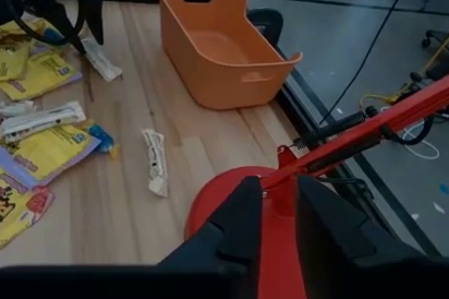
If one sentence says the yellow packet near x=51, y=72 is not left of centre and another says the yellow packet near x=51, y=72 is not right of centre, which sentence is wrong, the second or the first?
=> the first
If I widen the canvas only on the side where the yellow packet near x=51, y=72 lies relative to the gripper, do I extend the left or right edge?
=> left
